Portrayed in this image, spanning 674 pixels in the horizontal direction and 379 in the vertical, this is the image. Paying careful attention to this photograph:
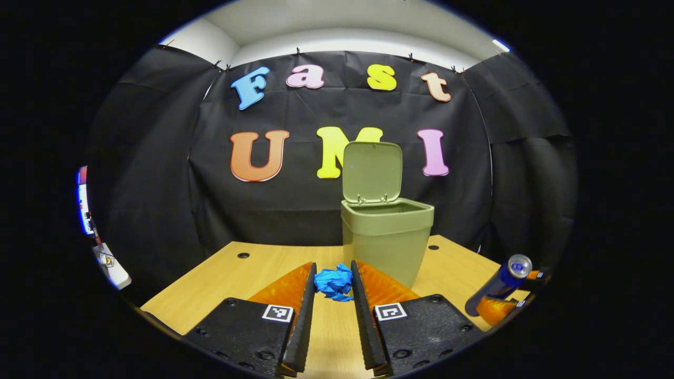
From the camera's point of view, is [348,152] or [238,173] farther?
[238,173]

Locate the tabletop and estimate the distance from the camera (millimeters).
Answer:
[221, 276], 380 millimeters

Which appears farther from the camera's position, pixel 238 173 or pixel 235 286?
pixel 238 173

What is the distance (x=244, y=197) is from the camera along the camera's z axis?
0.717 meters

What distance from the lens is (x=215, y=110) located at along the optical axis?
626 mm

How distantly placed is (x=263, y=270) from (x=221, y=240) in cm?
45.1

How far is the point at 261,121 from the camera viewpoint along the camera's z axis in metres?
0.711

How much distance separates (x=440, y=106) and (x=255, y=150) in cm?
106.1

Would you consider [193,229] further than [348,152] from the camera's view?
Yes

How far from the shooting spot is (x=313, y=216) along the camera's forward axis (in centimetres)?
77.2

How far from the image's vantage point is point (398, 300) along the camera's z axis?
7.4cm

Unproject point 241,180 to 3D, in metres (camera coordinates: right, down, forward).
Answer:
(-0.444, -0.075, 0.707)

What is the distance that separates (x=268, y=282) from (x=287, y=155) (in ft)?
1.998

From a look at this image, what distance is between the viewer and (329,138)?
76.1 cm

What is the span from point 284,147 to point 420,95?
2.766 ft

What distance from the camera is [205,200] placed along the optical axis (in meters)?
0.671

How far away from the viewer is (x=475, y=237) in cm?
75.2

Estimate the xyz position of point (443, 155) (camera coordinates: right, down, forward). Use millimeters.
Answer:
(579, -239, 744)
